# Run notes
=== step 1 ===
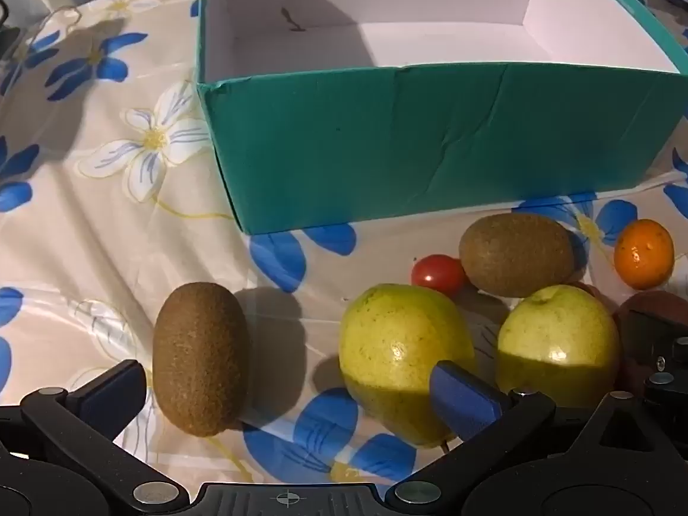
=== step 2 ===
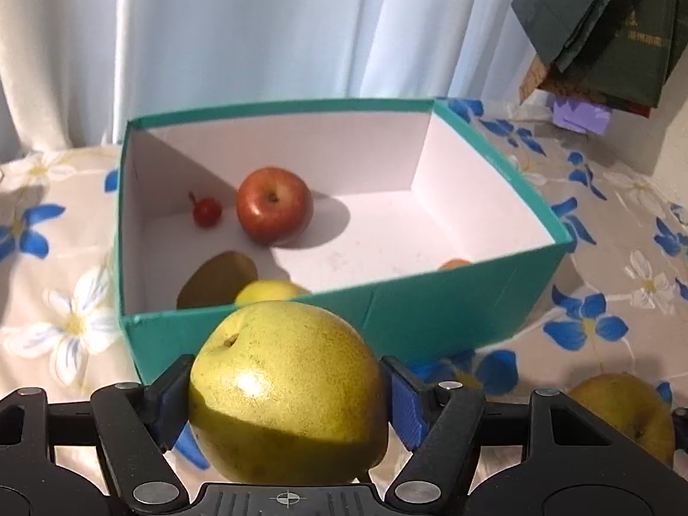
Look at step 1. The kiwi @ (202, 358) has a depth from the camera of 7 inches.
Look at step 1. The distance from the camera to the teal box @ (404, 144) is 8 inches.
